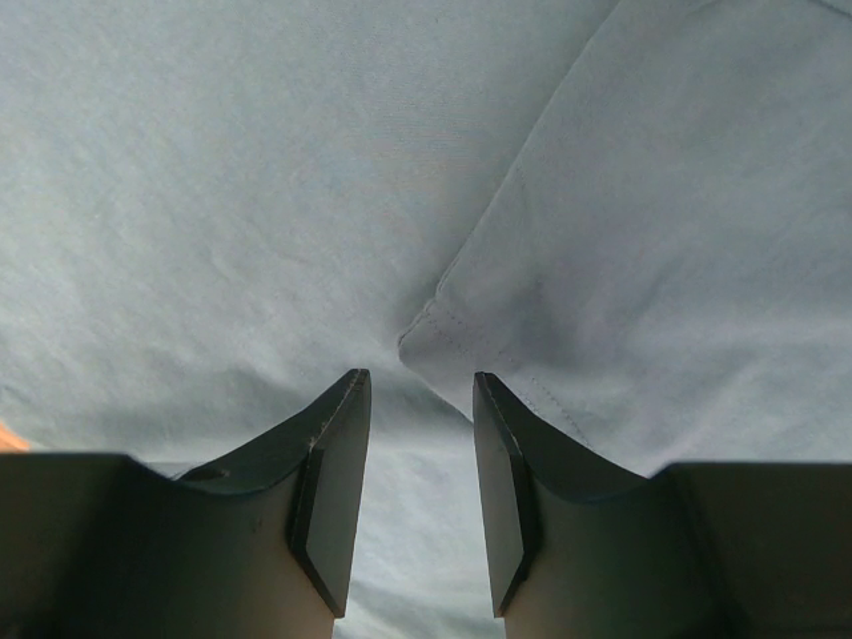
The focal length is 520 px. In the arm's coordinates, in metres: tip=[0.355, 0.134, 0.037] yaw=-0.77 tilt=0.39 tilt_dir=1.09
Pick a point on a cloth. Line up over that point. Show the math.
Cloth: pixel (648, 280)
Going straight down, the gripper lands at: (426, 344)
Error right in the picture ≈ 0.063 m
Error up in the picture ≈ 0.027 m
Picture right, in the arm's axes = (cos(yaw), sin(yaw)) = (cos(-0.77), sin(-0.77)) = (0.718, -0.696)
Picture up, in the arm's axes = (-sin(yaw), cos(yaw)) = (0.696, 0.718)
Move = error right × picture right + error up × picture up = 0.063 × (0.718, -0.696) + 0.027 × (0.696, 0.718) = (0.064, -0.024) m
Target = tip + move = (0.355, 0.134) + (0.064, -0.024) = (0.419, 0.110) m
Length of the move = √(0.064² + (-0.024)²) = 0.068 m
Lined up before moving (within 0.02 m)? 0.068 ≥ 0.02, so no
